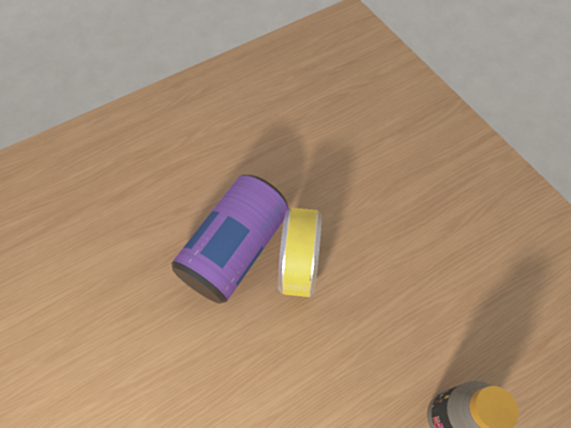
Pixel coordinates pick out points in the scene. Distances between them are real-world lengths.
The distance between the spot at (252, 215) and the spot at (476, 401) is 24.7 cm.
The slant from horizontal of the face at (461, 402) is 64°.
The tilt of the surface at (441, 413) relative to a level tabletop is 90°.
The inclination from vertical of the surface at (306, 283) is 26°.
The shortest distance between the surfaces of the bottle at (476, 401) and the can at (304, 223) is 14.1 cm.
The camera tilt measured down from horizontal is 63°.
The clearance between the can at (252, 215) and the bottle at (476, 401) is 20.8 cm.
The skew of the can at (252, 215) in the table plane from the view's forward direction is 33°.
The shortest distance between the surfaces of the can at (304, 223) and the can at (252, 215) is 0.4 cm.
